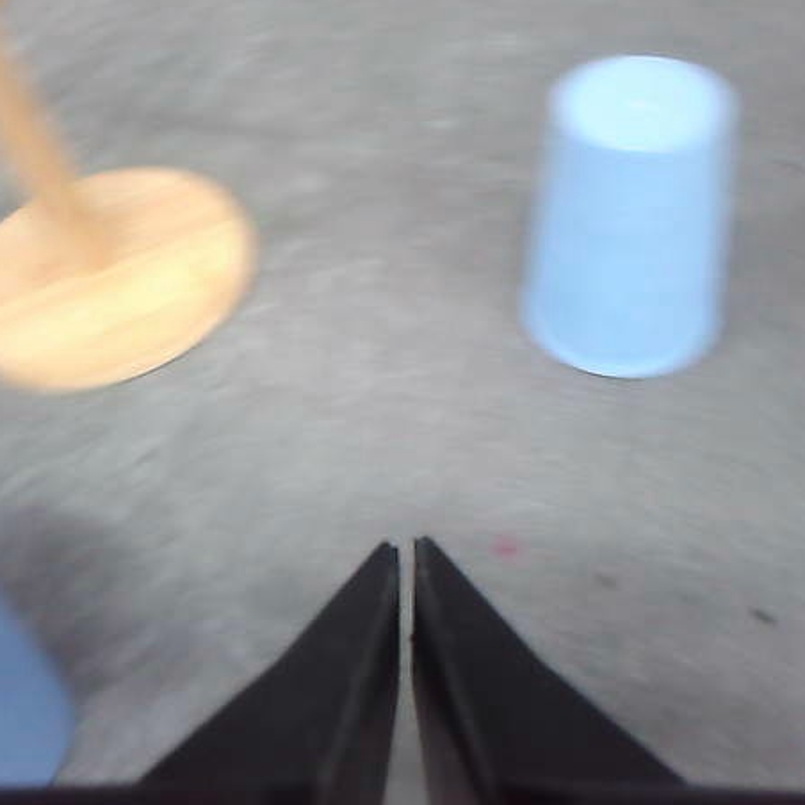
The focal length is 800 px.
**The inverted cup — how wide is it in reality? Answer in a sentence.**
It measures about 2.9 inches.

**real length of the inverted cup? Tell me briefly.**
About 5.1 inches.

